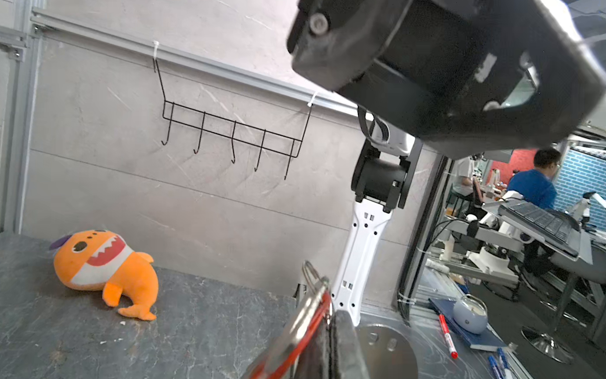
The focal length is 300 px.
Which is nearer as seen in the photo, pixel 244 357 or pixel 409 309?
pixel 244 357

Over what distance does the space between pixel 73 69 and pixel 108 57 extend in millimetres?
86

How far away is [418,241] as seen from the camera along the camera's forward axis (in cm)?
77.5

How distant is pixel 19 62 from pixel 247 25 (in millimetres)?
510

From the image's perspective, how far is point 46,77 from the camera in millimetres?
736

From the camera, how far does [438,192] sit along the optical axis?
736 mm

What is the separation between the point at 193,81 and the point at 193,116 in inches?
3.09

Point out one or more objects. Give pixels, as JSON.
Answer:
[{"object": "flat grey oval plate", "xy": [394, 355]}]

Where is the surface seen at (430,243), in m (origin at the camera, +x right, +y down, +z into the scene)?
(0.343, 0.132, 0.771)

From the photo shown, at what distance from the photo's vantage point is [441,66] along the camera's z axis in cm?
11.7

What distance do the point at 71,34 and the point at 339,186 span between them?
28.01 inches

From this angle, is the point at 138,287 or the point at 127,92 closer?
the point at 138,287

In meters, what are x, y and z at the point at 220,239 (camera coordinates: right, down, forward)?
(-0.215, 0.119, 0.823)

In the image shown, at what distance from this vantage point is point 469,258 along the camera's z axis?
1269mm

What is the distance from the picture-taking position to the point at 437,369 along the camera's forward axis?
2.147 feet

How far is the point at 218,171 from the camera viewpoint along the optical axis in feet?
2.56

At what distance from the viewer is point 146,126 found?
758 mm

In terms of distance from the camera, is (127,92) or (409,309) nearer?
(127,92)
